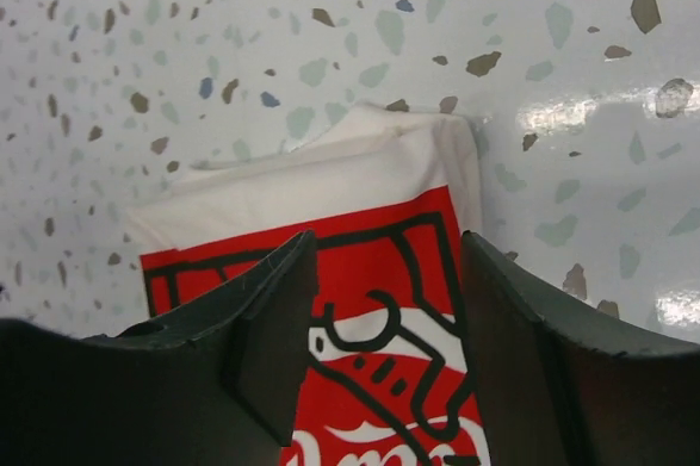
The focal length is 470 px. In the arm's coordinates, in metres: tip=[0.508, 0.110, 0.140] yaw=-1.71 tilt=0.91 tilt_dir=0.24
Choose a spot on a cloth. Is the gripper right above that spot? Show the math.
Cloth: at (385, 188)
Going straight down, the gripper lands at: (477, 212)
Error right in the picture: about -0.040 m
Error up in the picture: about 0.013 m
Picture right, in the arm's axes = (cos(yaw), sin(yaw)) = (cos(-1.71), sin(-1.71)) = (-0.139, -0.990)
Picture up, in the arm's axes = (-sin(yaw), cos(yaw)) = (0.990, -0.139)
Move = error right * picture right + error up * picture up = -0.040 * (-0.139, -0.990) + 0.013 * (0.990, -0.139) = (0.018, 0.038) m
New position = tip + move = (0.508, 0.110) + (0.018, 0.038) = (0.526, 0.148) m
Length of the move = sqrt(0.018^2 + 0.038^2) = 0.042 m
Lined up (within 0.02 m)? 0.042 >= 0.02, so no
